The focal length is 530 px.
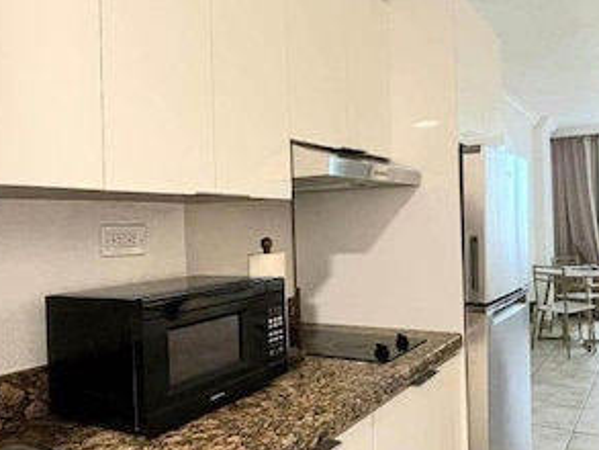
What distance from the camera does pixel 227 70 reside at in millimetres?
1264

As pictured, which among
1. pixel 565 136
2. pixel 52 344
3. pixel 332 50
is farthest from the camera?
pixel 565 136

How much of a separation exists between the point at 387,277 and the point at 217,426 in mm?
953

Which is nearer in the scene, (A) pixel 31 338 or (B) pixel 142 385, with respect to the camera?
(B) pixel 142 385

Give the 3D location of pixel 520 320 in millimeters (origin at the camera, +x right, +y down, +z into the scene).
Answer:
(880, 376, 2053)

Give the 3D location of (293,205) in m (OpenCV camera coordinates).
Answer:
(-0.02, -0.08, 2.12)

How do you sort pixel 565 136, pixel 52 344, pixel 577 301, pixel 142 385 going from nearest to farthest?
pixel 142 385 < pixel 52 344 < pixel 577 301 < pixel 565 136

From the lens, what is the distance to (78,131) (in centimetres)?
96

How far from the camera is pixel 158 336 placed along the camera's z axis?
3.56 ft

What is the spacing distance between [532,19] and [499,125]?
118 centimetres

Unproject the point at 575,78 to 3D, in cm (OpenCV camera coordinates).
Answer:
(235, -124, 438)

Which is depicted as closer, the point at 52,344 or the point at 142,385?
the point at 142,385

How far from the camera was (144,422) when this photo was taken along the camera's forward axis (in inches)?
41.6

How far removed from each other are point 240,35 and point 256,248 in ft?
2.81

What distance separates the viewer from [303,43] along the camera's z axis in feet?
4.93

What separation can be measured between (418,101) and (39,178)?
132 cm

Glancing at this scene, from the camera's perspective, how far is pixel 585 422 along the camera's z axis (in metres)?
3.26

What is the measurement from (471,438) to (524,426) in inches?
19.5

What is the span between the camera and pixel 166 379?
3.60 feet

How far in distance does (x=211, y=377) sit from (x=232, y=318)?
15 cm

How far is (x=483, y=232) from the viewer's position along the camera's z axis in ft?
5.68

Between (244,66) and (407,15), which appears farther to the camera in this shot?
(407,15)

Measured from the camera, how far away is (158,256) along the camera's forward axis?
161cm
